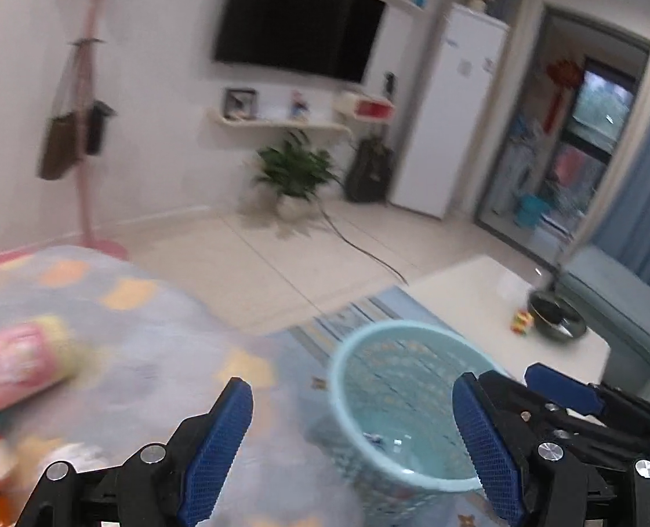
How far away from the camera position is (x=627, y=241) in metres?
1.945

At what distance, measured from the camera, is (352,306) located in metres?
0.948

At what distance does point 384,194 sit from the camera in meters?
2.852

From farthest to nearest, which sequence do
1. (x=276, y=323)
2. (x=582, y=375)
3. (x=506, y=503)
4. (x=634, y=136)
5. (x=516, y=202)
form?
(x=516, y=202)
(x=634, y=136)
(x=276, y=323)
(x=582, y=375)
(x=506, y=503)

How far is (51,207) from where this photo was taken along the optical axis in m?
1.369

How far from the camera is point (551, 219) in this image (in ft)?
11.860

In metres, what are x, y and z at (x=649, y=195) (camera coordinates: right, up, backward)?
(2.284, 0.558, -1.728)

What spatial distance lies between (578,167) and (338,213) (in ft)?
10.202

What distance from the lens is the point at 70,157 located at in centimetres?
112.9

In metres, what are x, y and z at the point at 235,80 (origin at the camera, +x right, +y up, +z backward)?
(-0.495, 0.992, -1.714)

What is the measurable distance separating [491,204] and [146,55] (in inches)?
130.69

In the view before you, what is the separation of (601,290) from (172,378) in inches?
71.69

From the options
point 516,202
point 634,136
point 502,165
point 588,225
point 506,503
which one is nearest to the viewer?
point 506,503

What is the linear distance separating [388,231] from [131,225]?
1632 mm

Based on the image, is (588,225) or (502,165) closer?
(588,225)

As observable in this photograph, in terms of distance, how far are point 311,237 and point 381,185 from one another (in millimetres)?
993

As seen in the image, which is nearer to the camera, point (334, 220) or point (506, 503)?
point (506, 503)

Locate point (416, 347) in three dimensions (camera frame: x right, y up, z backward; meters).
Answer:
(0.140, -0.129, -0.526)

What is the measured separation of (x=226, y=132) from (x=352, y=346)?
1.737 meters

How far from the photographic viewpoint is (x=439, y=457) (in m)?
0.508

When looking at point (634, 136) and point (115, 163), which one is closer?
point (115, 163)

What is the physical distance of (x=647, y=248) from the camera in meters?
1.814

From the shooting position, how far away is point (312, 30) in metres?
1.748
